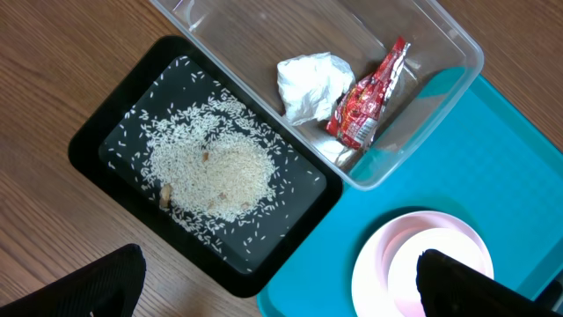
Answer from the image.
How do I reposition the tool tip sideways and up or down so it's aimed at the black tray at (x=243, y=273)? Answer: 2.0 inches to the left, 8.6 inches down
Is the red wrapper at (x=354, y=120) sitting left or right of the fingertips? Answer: right
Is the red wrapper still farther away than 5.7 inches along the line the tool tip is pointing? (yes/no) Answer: yes
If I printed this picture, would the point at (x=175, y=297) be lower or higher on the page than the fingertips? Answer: lower
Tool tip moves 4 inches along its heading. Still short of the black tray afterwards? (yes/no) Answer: yes
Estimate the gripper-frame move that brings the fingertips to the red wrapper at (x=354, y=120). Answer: 3.2 inches to the right, 1.2 inches down, 9.5 inches forward
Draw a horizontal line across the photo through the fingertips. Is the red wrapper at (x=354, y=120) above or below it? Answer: above
